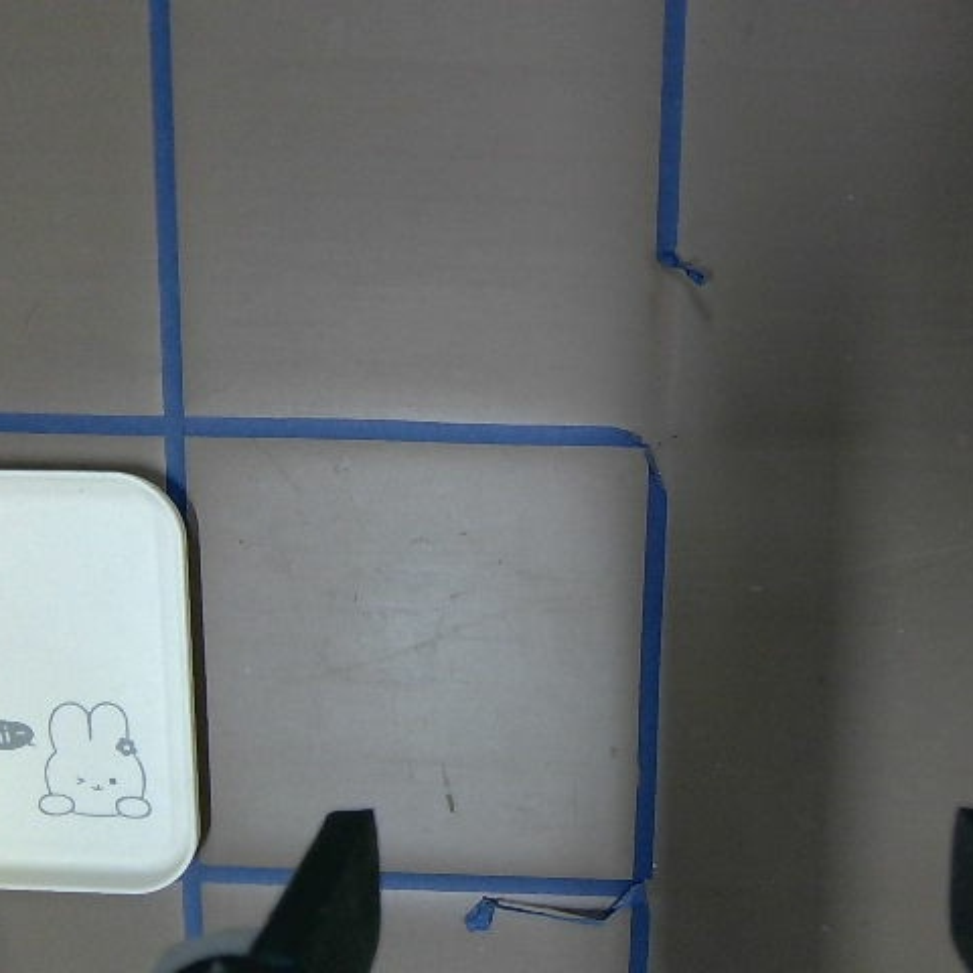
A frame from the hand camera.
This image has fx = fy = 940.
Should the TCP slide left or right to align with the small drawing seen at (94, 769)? Left.
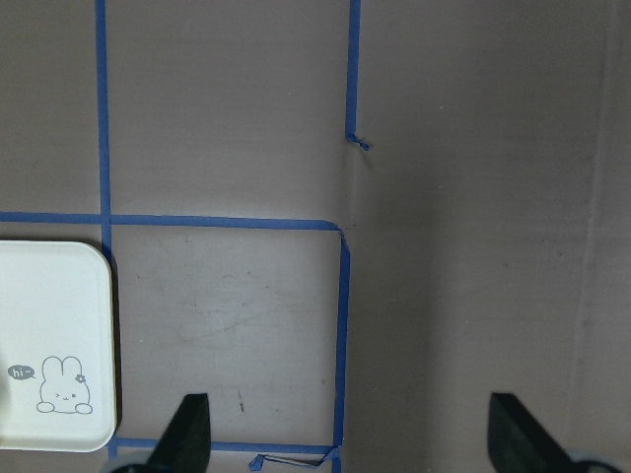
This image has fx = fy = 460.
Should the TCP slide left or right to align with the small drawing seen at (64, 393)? Left.
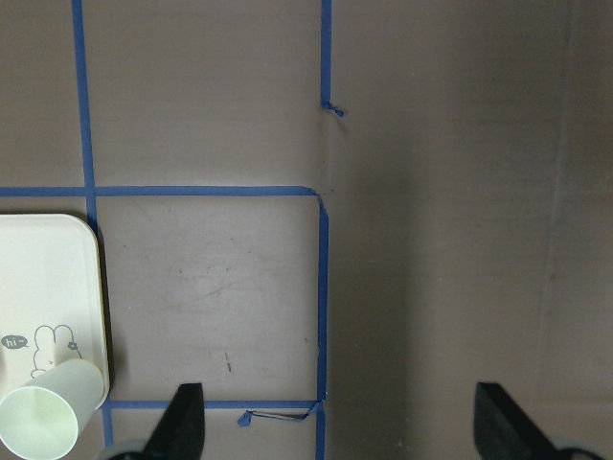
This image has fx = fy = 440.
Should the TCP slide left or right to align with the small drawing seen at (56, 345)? Left.
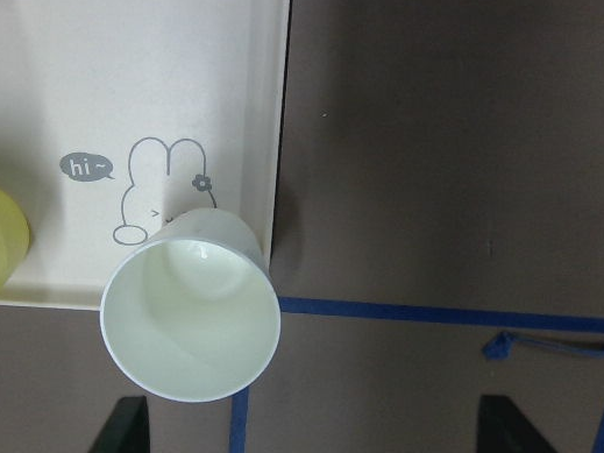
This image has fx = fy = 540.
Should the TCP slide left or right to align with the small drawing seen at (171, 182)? Left.
